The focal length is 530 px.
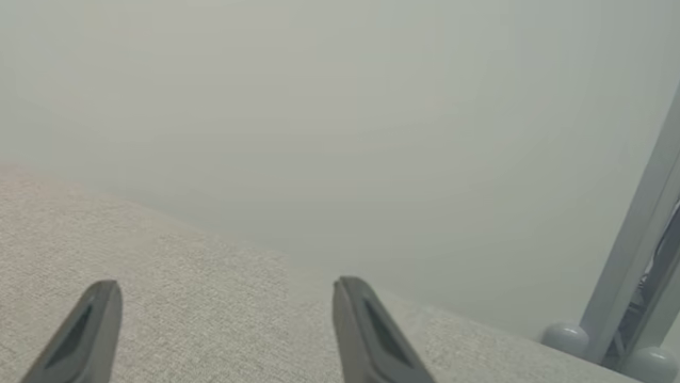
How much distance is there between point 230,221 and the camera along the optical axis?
0.685m

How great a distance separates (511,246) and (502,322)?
0.086 metres

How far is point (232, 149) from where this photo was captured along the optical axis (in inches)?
25.83

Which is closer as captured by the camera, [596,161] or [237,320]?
[237,320]

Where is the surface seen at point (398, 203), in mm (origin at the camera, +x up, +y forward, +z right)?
(-14, 598, 60)

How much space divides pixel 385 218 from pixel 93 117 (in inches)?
17.48

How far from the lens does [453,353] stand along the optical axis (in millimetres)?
267

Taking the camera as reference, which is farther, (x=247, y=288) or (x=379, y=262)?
(x=379, y=262)

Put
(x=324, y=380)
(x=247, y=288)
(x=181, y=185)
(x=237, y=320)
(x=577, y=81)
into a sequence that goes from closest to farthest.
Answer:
(x=324, y=380) → (x=237, y=320) → (x=247, y=288) → (x=577, y=81) → (x=181, y=185)

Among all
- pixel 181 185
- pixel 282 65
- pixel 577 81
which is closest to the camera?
pixel 577 81

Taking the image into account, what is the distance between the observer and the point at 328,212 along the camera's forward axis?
630 millimetres

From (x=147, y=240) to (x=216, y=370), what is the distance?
147 mm

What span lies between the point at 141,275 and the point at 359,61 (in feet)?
1.208

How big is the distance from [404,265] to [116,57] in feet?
1.505

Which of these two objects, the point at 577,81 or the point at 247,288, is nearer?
the point at 247,288

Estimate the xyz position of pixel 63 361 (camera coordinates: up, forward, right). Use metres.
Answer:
(-0.027, 0.074, -0.043)

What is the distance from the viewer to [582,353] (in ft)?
1.858

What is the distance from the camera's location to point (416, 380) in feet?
0.261

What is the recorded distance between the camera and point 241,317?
0.836ft

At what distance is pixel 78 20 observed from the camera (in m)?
0.689

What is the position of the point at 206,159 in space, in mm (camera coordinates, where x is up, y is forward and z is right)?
(43, 675, -173)

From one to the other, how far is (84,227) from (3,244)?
0.056 meters

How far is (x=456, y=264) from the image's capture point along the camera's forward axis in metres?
0.594
